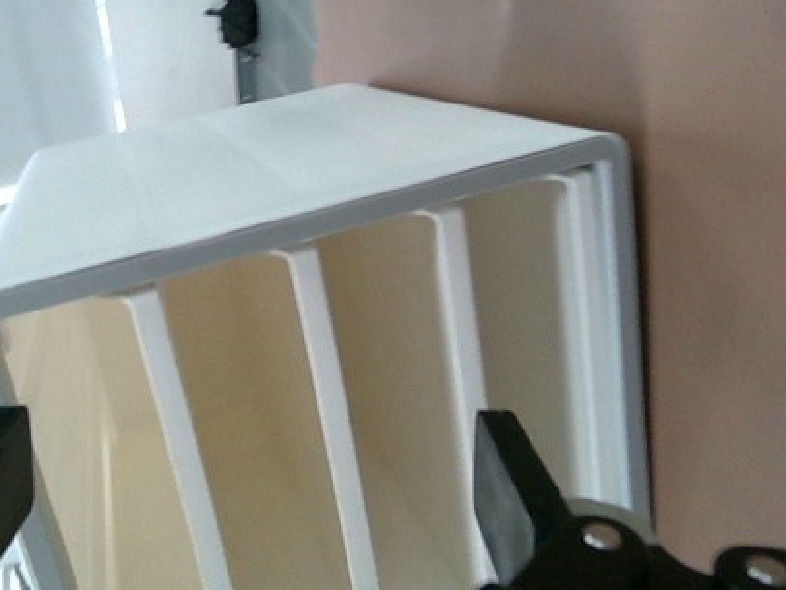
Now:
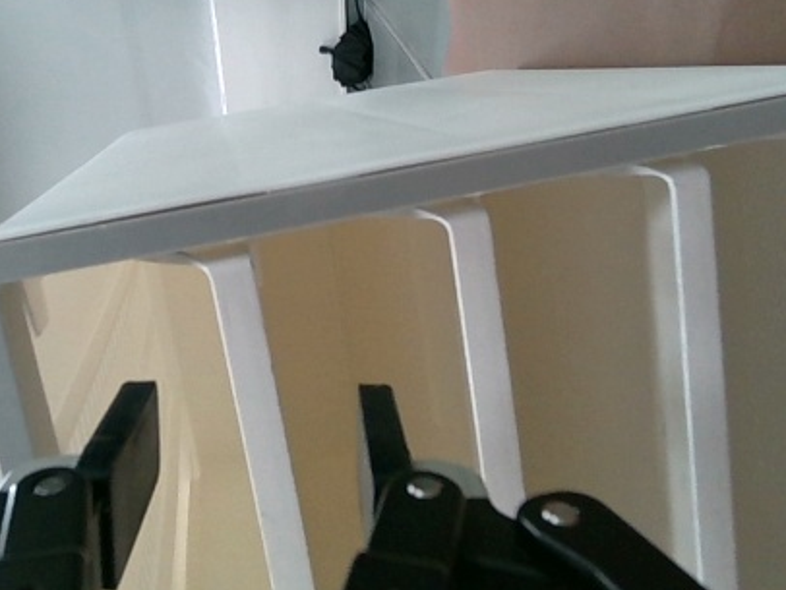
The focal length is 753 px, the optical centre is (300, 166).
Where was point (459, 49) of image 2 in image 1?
[325, 56]
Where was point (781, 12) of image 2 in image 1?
[534, 73]
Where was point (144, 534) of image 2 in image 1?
[81, 487]
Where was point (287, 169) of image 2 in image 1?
[179, 224]
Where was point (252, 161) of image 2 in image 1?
[153, 210]
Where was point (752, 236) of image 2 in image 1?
[507, 241]
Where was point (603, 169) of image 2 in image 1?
[390, 216]
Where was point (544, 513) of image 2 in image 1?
on the gripper
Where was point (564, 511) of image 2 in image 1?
on the gripper
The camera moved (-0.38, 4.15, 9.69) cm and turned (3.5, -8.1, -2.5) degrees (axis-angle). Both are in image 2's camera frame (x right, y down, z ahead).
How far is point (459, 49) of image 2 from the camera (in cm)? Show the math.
Same point in image 1: (325, 56)
Lens distortion: small
Without the rotation = (325, 56) rotated by (-3.5, 8.1, 2.5) degrees = (436, 105)
Disparity in y = 105 − 49 = 56 px
Pixels from centre = 105 − 166 = -61 px
Depth = (focal length × move down − pixels from centre × move ahead) / disparity = (753 × 4.15 − (-61) × 9.69) / 56 = (3124.95 − (-591.09)) / 56 = 3716.04 / 56 = 66.4 cm
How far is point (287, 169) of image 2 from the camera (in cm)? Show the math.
Same point in image 1: (179, 224)
Lens distortion: small
Without the rotation = (179, 224) rotated by (-3.5, 8.1, 2.5) degrees = (283, 267)
Disparity in y = 267 − 169 = 98 px
Pixels from centre = 267 − 166 = 101 px
Depth = (focal length × move down − pixels from centre × move ahead) / disparity = (753 × 4.15 − 101 × 9.69) / 98 = (3124.95 − 978.69) / 98 = 2146.26 / 98 = 21.9 cm
